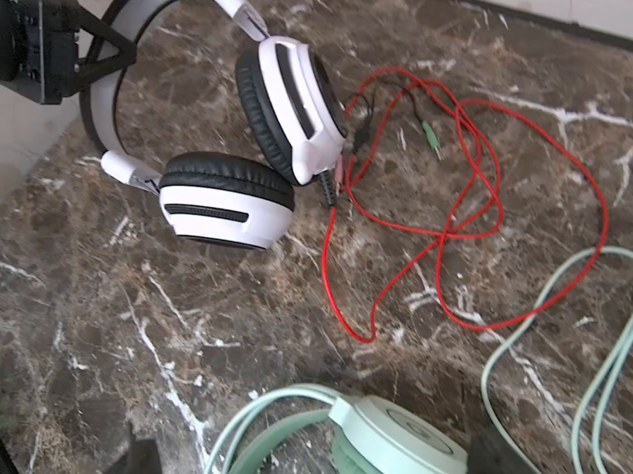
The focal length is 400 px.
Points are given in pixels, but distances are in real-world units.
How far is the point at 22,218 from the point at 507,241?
63.2cm

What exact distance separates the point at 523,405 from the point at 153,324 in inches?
14.56

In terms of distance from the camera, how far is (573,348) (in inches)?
12.87

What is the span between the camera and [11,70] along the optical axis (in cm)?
27.0

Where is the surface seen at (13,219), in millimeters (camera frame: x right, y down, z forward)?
(-437, -24, 577)

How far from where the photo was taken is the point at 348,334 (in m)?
0.38

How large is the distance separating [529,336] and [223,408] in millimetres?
285

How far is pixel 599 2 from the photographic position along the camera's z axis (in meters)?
0.43

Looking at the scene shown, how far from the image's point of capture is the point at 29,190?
23.26 inches

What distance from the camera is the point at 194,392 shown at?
15.94 inches

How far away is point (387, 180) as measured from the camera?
429mm

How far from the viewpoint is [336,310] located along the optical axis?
1.288 ft

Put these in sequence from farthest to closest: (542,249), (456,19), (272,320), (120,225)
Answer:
(120,225)
(456,19)
(272,320)
(542,249)

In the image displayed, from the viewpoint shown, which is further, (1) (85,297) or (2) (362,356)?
(1) (85,297)

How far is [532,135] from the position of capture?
40.2 centimetres

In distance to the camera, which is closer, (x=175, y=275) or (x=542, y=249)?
(x=542, y=249)

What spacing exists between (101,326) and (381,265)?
0.33 meters

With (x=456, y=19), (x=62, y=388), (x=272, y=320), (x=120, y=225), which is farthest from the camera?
(x=120, y=225)

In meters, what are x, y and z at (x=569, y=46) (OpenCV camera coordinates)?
(0.273, -0.193, 0.426)

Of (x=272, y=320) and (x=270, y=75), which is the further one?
(x=272, y=320)

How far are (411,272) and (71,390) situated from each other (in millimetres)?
389

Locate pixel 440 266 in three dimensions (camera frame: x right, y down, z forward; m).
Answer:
(0.118, 0.026, 0.381)

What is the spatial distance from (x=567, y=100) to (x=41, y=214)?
26.40 inches
